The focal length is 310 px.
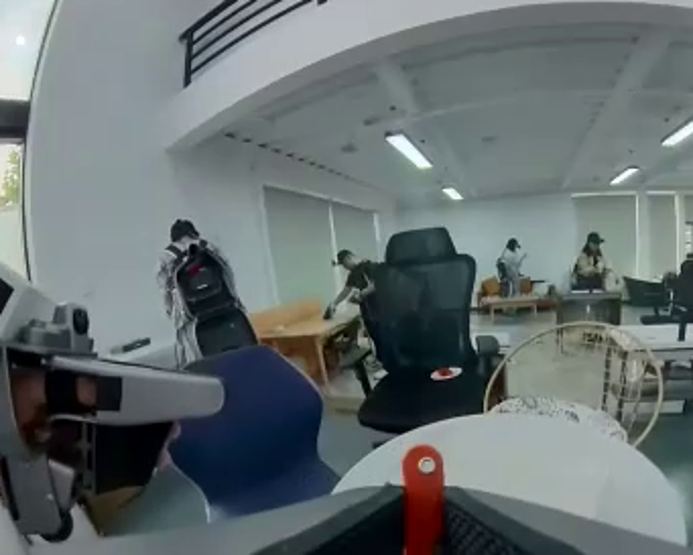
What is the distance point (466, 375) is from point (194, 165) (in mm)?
3110

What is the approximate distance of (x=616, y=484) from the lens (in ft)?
0.788

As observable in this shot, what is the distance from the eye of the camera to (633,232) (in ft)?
12.987

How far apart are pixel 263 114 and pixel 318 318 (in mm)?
2462

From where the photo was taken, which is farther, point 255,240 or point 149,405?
point 255,240

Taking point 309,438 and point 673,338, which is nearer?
point 309,438

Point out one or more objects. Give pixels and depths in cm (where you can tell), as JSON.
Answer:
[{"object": "knife", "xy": [421, 525]}, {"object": "table", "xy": [568, 466], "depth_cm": 24.7}]

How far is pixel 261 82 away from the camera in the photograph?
210.8cm

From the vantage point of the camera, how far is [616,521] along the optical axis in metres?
0.190

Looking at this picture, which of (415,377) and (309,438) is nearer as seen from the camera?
(309,438)

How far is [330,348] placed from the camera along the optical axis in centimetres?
387.0

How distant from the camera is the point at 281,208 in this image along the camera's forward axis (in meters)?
4.147

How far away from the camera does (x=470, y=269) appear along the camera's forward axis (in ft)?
4.517

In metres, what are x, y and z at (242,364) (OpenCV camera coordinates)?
(-0.311, 0.245, 0.891)

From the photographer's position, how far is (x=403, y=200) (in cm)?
576.7

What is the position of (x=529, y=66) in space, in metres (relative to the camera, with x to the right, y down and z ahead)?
(1.379, -1.862, 2.107)

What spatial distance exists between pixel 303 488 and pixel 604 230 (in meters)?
5.911

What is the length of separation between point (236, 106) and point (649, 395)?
3371 mm
